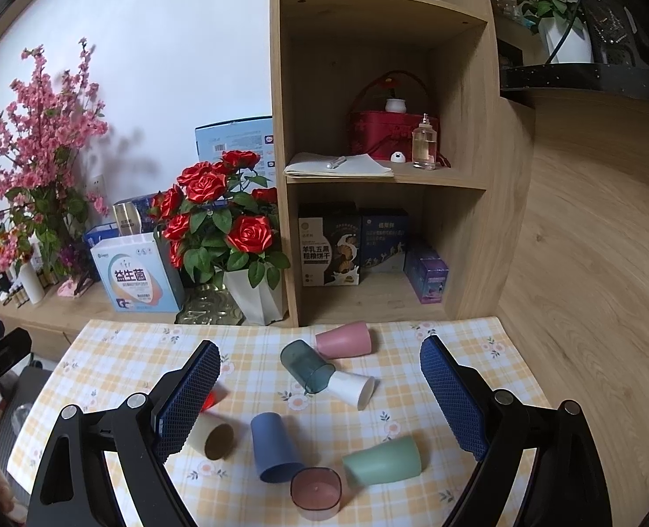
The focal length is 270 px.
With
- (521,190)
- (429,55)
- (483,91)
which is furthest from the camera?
(429,55)

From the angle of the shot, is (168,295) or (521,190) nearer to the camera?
(521,190)

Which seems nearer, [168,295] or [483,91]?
[483,91]

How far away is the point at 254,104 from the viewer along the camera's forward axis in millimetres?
717

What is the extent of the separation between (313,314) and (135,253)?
0.524m

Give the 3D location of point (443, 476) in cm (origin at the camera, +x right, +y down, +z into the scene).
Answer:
(19.0, 33.0, 29.9)

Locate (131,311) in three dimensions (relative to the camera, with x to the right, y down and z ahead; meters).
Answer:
(-0.620, 0.149, 0.707)

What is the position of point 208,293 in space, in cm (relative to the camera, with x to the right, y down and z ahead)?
(-36.8, 9.4, 80.9)

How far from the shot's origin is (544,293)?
445mm

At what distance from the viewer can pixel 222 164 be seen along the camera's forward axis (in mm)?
520

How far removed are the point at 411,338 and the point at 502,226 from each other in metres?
0.339

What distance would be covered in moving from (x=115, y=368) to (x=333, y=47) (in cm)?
103.8

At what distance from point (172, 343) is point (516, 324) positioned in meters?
0.849

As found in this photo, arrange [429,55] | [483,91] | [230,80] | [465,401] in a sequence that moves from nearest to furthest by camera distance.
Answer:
[465,401]
[483,91]
[429,55]
[230,80]

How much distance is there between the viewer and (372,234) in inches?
32.64

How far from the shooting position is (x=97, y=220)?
855 mm

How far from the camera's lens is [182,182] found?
47.6 cm

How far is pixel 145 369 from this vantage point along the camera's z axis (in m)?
0.488

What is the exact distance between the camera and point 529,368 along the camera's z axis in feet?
1.522

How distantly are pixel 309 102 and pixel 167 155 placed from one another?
50.7cm

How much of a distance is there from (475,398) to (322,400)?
439 millimetres

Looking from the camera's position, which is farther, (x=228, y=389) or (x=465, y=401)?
(x=228, y=389)

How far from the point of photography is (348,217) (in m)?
0.736
